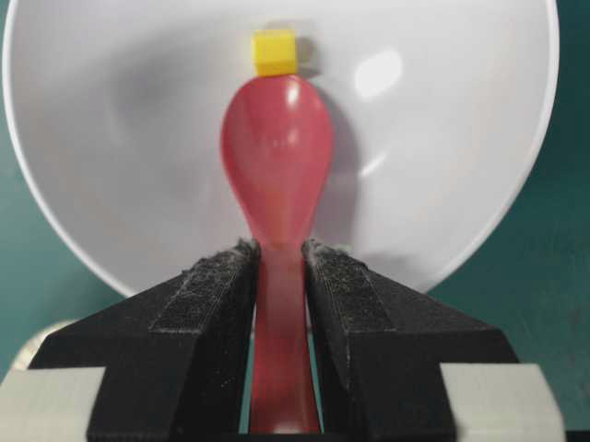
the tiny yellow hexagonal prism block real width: 0.016 meters.
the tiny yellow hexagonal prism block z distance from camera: 0.210 meters.
